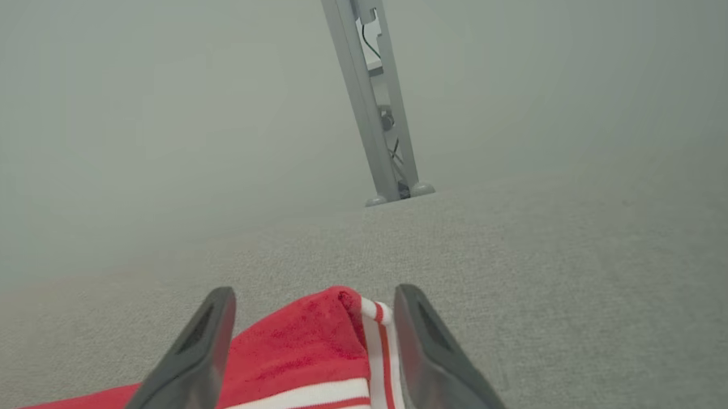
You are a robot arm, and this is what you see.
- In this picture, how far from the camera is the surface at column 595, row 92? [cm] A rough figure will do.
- 60 cm
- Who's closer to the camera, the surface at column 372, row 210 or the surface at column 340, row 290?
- the surface at column 340, row 290
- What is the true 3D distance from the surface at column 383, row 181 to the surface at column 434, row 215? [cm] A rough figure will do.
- 34 cm
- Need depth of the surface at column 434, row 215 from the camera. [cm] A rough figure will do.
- 34 cm
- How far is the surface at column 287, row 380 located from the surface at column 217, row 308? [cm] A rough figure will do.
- 11 cm
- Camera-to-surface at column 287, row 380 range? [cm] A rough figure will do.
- 18 cm
